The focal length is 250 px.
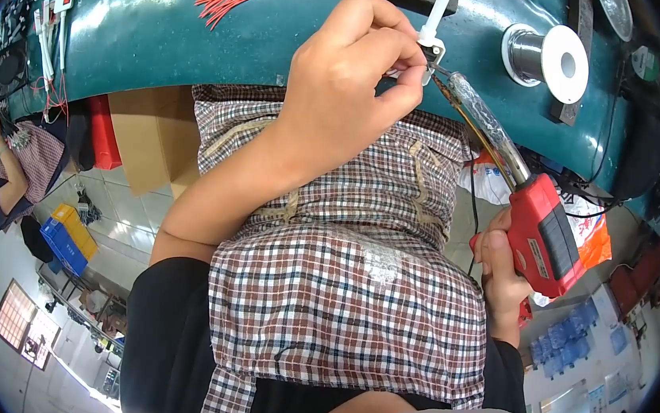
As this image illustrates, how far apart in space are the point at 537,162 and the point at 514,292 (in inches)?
13.72

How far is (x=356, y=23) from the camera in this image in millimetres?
107

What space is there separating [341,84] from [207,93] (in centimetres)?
30.1

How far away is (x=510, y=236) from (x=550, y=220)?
0.160 feet

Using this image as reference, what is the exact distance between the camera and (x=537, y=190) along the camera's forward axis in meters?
0.11

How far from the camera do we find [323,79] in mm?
113

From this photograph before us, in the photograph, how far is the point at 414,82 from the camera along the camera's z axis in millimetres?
144

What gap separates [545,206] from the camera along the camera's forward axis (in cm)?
10.3

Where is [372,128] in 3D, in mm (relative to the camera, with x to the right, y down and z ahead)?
(27, -49, 147)

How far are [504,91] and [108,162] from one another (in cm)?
96.6

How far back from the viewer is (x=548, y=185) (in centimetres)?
10.4

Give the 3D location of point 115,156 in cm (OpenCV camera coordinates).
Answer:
(-64.1, -14.6, 51.0)

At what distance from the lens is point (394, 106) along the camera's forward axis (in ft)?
0.48

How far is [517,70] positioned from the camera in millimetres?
152

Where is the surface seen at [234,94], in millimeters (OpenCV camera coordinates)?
(-129, -152, 290)

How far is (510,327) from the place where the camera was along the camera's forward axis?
21.0 centimetres
